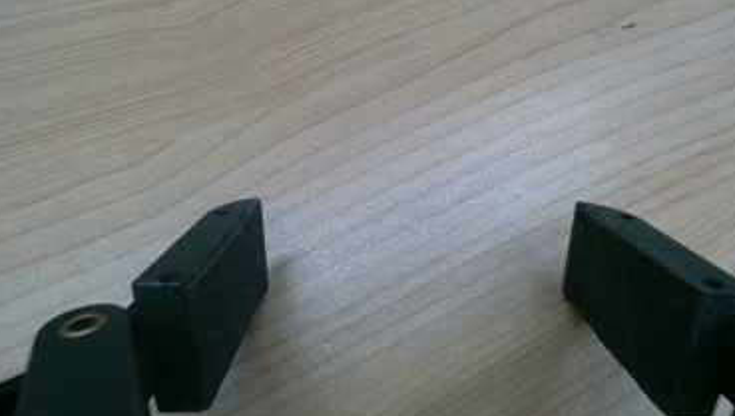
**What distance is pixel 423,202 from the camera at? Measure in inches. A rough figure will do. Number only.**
6

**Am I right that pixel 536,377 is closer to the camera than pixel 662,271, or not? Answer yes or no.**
no

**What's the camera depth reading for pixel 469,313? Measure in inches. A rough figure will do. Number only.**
5

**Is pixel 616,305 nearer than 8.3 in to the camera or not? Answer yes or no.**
yes

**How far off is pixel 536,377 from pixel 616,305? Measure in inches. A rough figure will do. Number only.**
2

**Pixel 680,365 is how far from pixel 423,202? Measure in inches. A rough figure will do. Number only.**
4

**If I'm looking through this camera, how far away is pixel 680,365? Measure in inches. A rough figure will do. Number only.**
3

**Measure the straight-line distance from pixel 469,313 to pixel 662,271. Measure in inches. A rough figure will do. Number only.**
3

